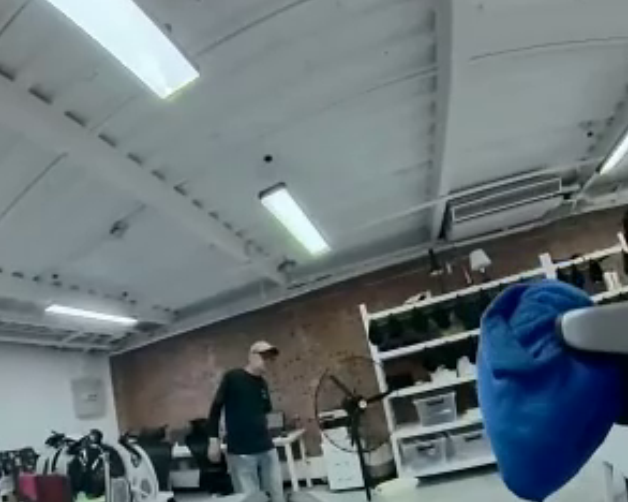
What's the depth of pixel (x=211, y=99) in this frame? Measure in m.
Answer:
roughly 1.838 m
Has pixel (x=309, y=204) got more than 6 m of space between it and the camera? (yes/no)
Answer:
no
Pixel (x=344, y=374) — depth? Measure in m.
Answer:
roughly 3.730 m
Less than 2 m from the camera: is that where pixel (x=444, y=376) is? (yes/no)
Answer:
no
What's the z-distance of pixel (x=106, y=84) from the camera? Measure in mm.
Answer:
roughly 1486 mm
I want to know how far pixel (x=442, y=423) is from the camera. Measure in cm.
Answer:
roughly 281.6 cm
